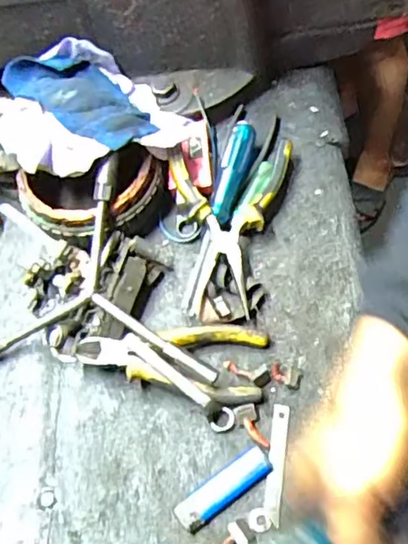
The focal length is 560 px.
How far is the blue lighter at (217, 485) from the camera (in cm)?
44.1
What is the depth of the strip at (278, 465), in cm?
45.6
